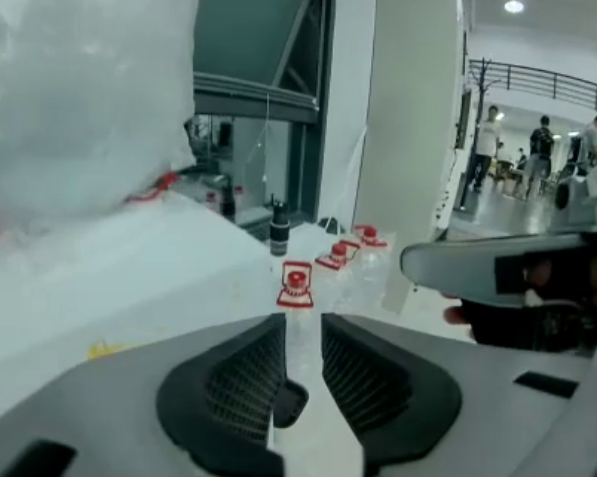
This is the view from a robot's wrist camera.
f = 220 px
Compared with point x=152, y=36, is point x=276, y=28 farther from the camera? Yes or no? yes
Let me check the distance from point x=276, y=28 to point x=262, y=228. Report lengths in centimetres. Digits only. 111.4
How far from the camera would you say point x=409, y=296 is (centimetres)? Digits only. 117.3
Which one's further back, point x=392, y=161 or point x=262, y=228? point x=262, y=228
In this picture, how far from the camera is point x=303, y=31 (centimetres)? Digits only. 95.8
